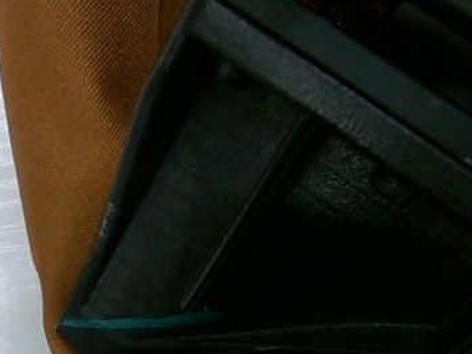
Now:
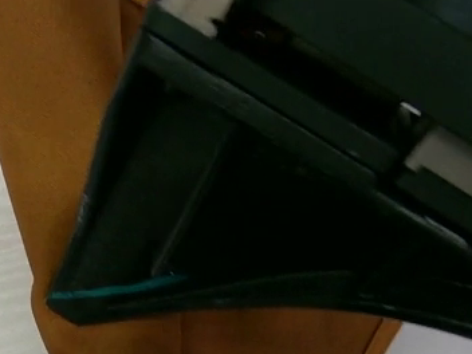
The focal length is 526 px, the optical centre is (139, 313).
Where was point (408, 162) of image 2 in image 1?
moved
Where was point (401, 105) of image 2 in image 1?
moved
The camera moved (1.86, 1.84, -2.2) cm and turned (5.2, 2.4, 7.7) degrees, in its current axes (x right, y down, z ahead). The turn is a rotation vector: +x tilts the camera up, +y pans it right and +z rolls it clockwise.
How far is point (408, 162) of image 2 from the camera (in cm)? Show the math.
In image 1: it moved, so can't triangulate
Depth by eye ≈ 8.5 cm
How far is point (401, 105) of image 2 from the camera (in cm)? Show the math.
In image 1: it moved, so can't triangulate
Depth by eye ≈ 8.8 cm
